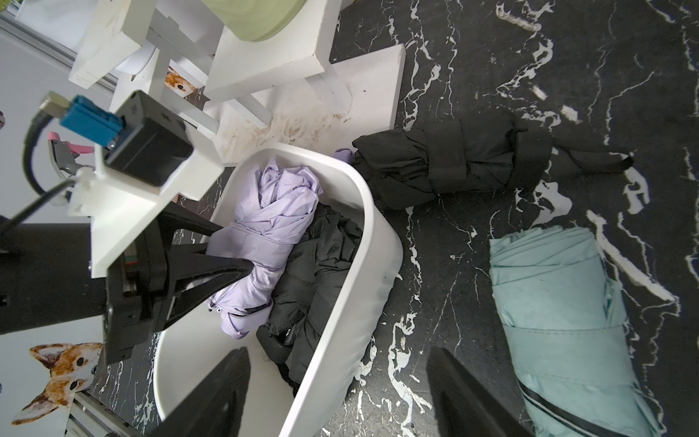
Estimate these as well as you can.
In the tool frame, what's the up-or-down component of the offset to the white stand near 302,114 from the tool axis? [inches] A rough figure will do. up 2
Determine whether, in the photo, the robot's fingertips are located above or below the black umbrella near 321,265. below
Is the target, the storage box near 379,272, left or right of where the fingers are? right
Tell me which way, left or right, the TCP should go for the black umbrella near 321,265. left
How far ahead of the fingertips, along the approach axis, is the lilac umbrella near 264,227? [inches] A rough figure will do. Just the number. 6
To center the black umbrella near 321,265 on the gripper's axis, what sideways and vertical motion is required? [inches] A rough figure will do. left 1 and down 3
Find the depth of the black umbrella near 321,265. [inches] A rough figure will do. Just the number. 10
